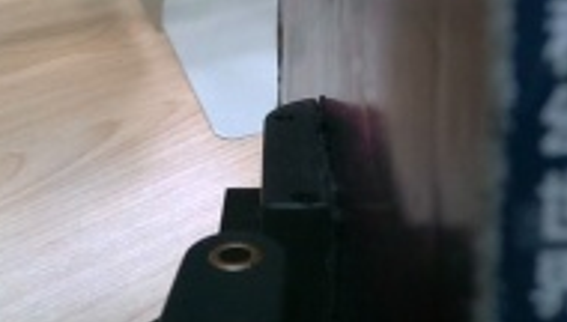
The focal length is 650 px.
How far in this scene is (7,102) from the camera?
12.76 inches

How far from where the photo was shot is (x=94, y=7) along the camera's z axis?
1.220 feet

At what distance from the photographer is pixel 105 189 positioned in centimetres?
31.5

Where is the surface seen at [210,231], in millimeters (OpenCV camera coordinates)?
(-36, 34, 318)

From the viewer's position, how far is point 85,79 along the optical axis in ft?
1.131

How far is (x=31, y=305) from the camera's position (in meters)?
0.277

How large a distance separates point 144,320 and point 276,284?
230 millimetres

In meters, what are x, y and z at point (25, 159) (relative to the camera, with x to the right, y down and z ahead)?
(-0.124, -0.001, 0.311)

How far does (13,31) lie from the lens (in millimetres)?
348

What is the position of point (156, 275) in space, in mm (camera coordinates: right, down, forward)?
(-58, 52, 299)

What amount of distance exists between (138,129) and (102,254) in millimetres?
71

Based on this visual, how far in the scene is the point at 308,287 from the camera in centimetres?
8.6

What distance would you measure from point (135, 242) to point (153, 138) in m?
0.059

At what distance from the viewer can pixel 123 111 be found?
0.341 m

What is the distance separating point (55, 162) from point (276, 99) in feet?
0.414

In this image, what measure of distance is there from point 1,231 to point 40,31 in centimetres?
12.1

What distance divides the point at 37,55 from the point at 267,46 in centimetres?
13.2

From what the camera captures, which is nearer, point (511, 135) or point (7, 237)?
point (511, 135)

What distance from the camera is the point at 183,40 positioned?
0.377 m
